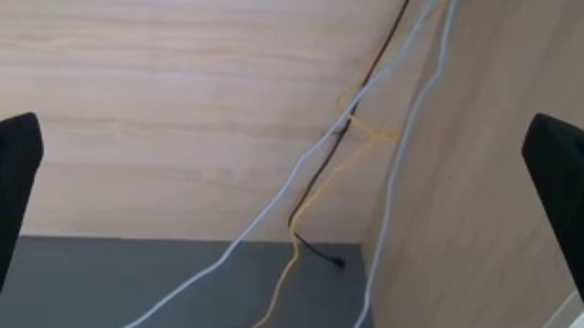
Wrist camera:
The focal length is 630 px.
For this image, determine the depth of pixel (x=420, y=250). [centimetres]
93.9
Out of pixel (x=71, y=288) and pixel (x=525, y=227), which is closer in?
pixel (x=525, y=227)
Is pixel (x=439, y=277) set back farther from the camera than pixel (x=195, y=264)? (yes/no)
no
What's the depth of pixel (x=334, y=327) in this frame? [centimetres]
112.8
